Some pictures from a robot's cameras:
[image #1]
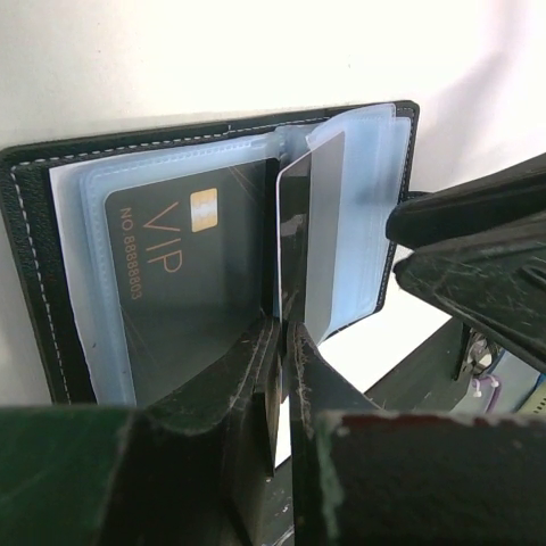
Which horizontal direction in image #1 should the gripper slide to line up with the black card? left
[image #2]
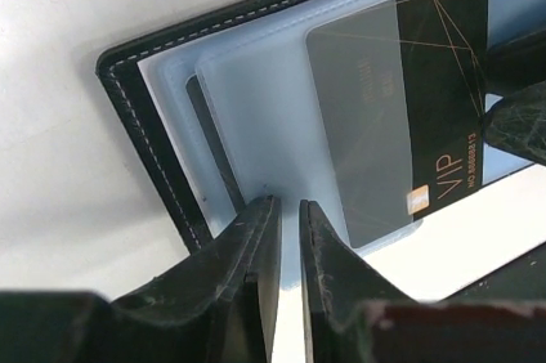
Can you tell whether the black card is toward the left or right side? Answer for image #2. right
